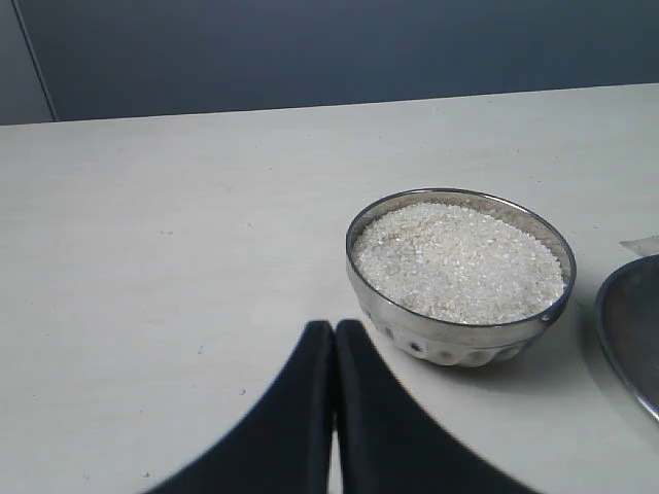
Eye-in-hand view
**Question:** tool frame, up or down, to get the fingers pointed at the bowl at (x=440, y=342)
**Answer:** Go down.

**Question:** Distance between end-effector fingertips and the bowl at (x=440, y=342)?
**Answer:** The bowl at (x=440, y=342) is 16.8 centimeters away.

